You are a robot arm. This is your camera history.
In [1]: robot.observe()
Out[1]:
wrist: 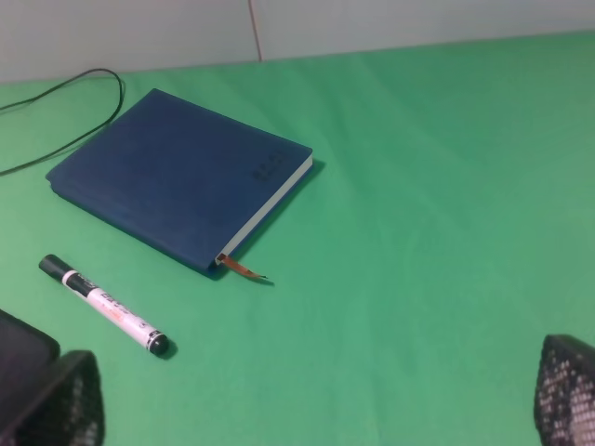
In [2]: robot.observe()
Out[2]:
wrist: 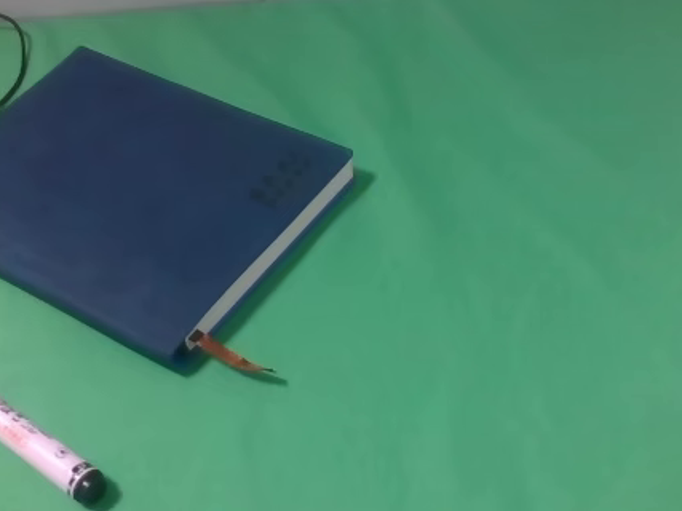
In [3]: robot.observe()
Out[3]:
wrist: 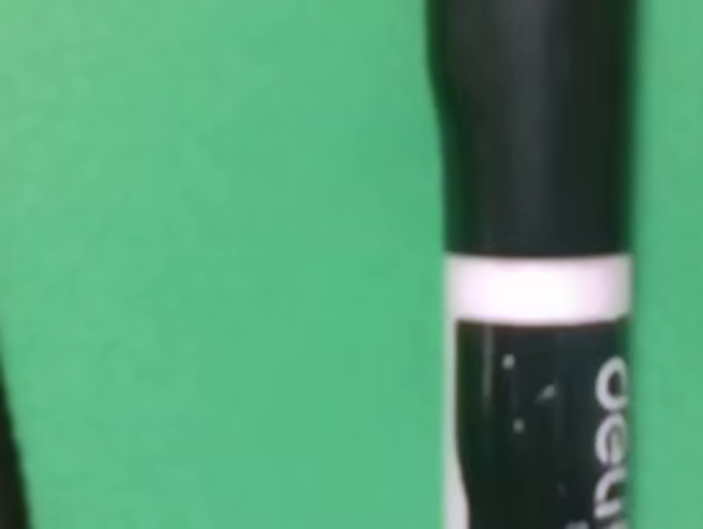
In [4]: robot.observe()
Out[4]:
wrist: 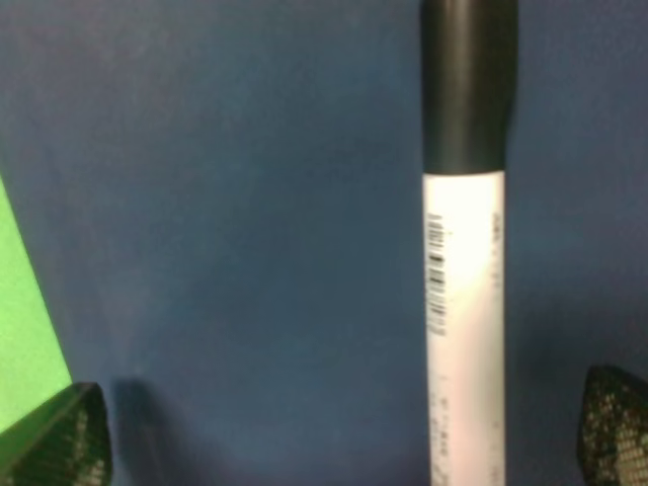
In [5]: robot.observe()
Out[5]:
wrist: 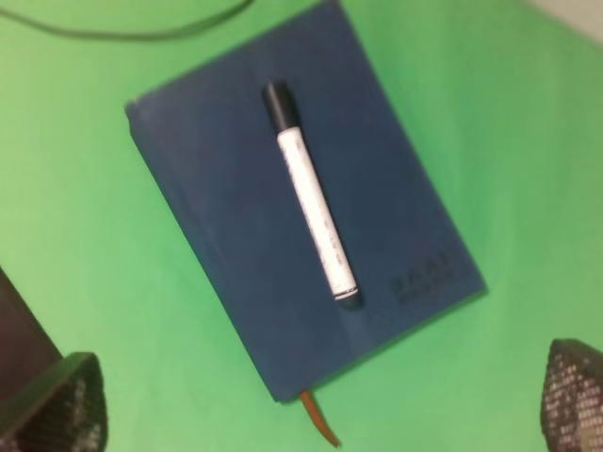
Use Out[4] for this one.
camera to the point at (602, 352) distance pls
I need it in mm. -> 144
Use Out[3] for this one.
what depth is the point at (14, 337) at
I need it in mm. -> 136
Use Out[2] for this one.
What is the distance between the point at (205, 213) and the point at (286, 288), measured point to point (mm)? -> 61
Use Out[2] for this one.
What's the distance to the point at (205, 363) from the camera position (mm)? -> 457
